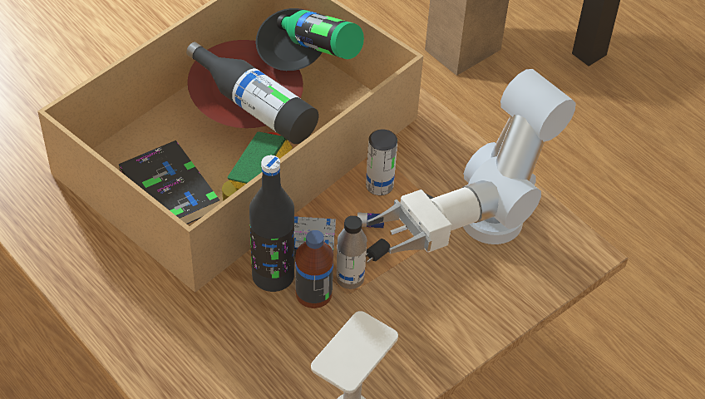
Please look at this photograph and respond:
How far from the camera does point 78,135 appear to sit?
2.43m

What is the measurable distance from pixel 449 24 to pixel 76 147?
5.558 feet

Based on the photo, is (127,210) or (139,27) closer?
(127,210)

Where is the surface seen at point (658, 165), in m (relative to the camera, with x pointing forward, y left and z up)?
(3.625, -0.861, 0.095)

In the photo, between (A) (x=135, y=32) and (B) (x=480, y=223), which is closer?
(B) (x=480, y=223)

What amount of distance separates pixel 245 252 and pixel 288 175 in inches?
6.43

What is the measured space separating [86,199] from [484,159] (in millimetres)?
739

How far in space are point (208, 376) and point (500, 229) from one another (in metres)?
0.60

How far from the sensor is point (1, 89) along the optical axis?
2.58 m

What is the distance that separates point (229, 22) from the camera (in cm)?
259.6

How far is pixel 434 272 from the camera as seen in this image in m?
2.32

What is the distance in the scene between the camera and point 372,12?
157.70 inches

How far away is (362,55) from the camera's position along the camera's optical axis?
256.4 cm

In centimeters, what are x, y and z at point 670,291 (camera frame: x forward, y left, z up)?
(334.0, -82.6, -23.9)

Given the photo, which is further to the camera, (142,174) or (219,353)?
(142,174)

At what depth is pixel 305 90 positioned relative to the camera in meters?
2.60

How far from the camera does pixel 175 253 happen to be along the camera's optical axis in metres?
2.23
